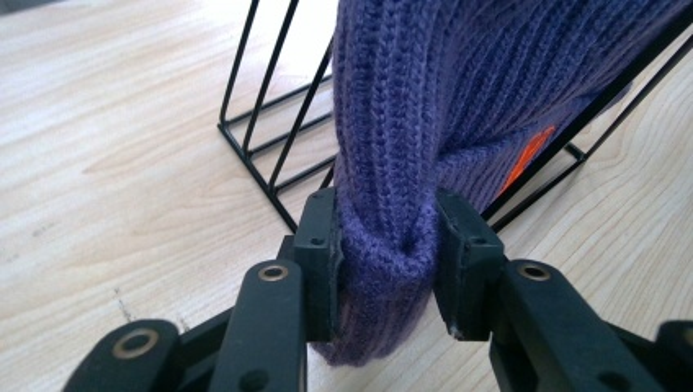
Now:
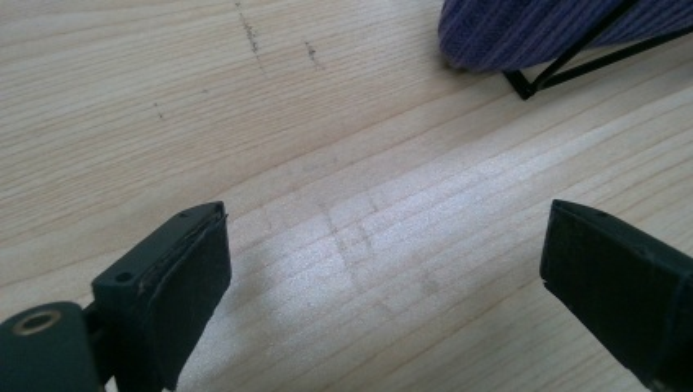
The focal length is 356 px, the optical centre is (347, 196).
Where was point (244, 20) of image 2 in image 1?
[123, 307]
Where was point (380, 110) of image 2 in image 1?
hidden
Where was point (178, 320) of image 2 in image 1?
on the gripper
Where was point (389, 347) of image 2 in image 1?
out of view
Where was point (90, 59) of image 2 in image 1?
out of view
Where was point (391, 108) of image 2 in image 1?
hidden
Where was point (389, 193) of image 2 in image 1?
out of view
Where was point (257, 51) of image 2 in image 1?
hidden
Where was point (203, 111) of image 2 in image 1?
out of view
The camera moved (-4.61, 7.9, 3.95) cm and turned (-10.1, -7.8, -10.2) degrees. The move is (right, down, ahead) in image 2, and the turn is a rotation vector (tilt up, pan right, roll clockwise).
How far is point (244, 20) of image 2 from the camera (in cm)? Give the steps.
In image 1: (123, 307)
Lens distortion: small
With the camera's turn undone = (123, 307) rotated by (10.1, 7.8, 10.2) degrees = (182, 203)
Shift in y = 203 - 20 = 183 px
Pixels from centre = 203 - 196 = 7 px
Depth = (focal length * move down - pixels from centre * move ahead) / shift = (356 * 7.9 - 7 * 3.95) / 183 = (2812.4 - 27.65) / 183 = 2784.75 / 183 = 15.2 cm
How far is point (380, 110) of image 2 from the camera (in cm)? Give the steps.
In image 1: hidden, so can't triangulate
Estimated depth: about 13.9 cm
